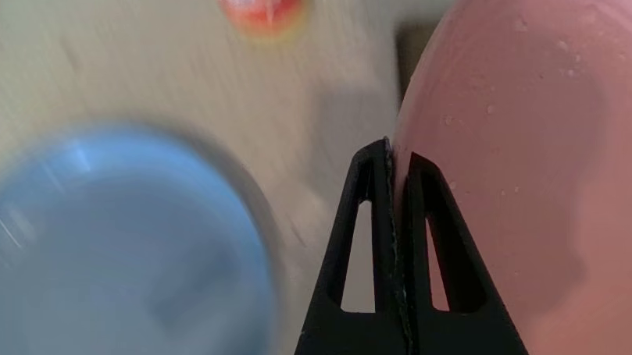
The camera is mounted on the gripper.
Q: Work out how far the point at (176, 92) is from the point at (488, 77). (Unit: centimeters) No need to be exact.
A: about 23 cm
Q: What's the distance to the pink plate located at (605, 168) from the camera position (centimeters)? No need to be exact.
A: about 18 cm
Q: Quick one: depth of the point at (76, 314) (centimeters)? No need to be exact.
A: about 30 cm
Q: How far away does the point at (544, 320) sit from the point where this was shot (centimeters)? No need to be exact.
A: about 17 cm
